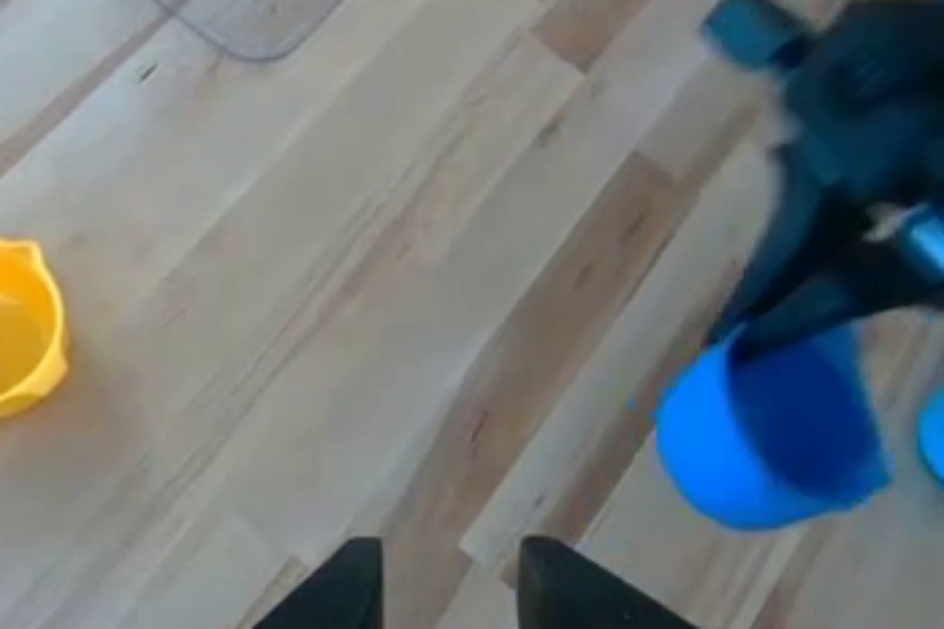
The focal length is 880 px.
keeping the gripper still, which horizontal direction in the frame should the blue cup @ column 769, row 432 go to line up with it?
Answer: Left.
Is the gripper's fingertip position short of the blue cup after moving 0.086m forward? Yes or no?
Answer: Yes.
